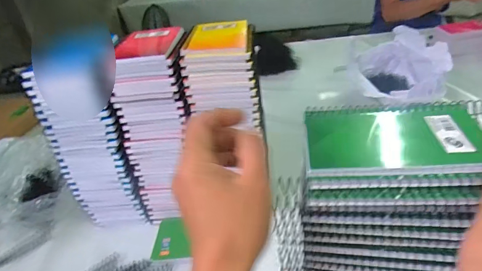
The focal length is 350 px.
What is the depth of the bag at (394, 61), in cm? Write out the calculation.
Edge pixels: (346, 66), (453, 66)
Real size ≈ 25.7 cm
Apparent size = 453 − 346 = 107 px
Depth = focal length × real size ÷ apparent size = 350 × 25.7 ÷ 107 = 84.1 cm
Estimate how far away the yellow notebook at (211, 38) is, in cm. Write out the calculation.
Edge pixels: (185, 41), (251, 39)
Real size ≈ 9.1 cm
Apparent size = √((251 − 185)² + (41 − 39)²) = 66 px
Depth = focal length × real size ÷ apparent size = 350 × 9.1 ÷ 66 = 48.3 cm
